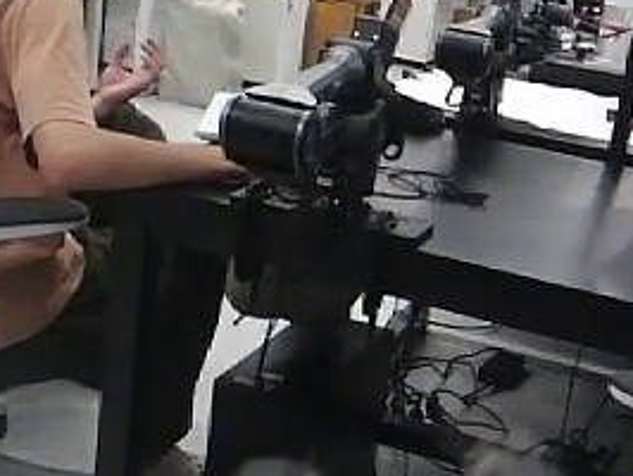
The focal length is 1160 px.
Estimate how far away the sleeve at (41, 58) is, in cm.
147.5
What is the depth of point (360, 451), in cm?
210.8
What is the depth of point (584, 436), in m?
2.521
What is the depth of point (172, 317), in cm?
170.4
